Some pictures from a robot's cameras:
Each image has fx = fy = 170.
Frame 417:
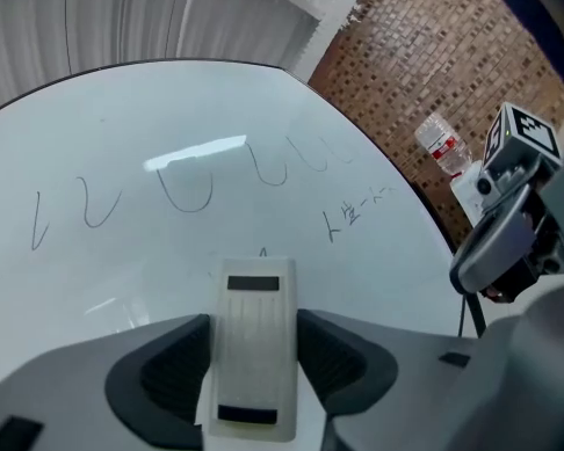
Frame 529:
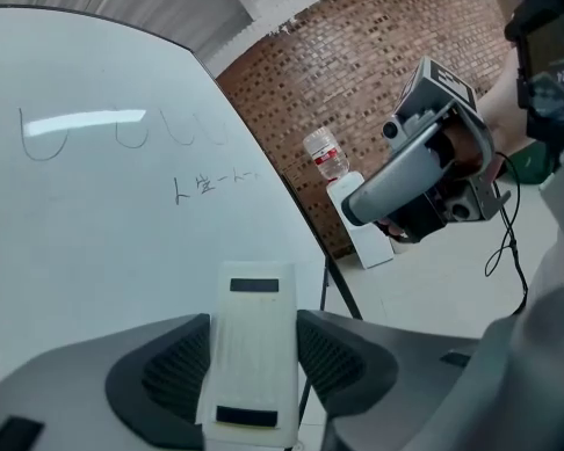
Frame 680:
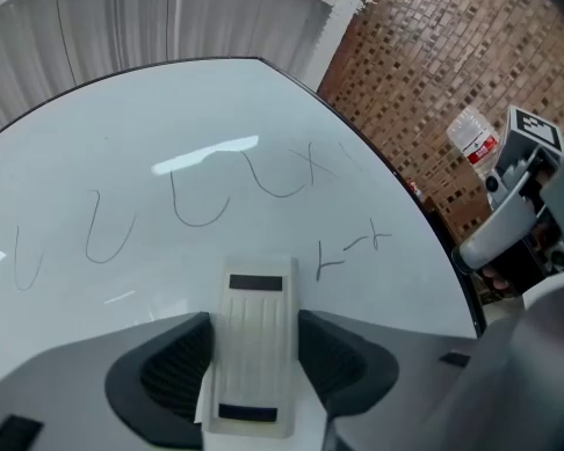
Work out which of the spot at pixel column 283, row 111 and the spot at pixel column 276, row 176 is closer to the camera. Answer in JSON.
{"value": "spot at pixel column 276, row 176"}
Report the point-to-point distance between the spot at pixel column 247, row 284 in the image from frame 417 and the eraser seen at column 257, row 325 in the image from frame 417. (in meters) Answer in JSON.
{"value_m": 0.024}
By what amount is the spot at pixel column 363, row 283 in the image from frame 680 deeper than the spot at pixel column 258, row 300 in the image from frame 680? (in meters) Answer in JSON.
{"value_m": 0.077}
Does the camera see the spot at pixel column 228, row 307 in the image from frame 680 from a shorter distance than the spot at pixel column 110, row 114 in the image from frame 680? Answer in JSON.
{"value": true}
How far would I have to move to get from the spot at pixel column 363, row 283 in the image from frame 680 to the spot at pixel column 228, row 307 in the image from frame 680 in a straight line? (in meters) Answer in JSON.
{"value_m": 0.139}
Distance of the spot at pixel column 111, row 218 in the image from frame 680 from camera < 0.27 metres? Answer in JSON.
{"value": true}
